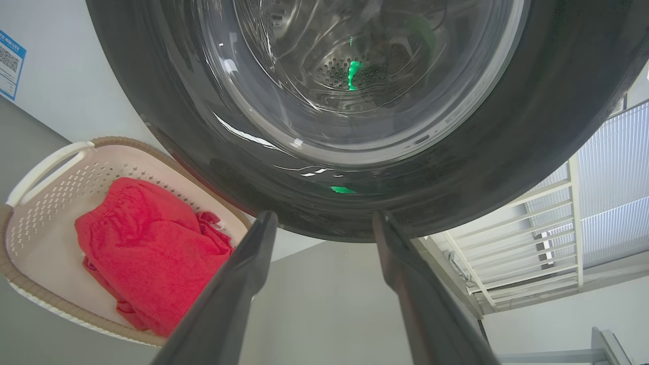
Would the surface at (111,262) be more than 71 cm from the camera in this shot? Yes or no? no
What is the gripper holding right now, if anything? Nothing, it's empty.
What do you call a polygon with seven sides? A heptagon.
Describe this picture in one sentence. An open gripper is in front of the round door of what looks like a washing machine, with red fabric in a light-coloured basket on the left and a white rack on the right.
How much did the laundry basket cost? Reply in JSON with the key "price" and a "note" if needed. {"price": null, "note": "The photo doesn't show what the basket cost, so I can't tell."}
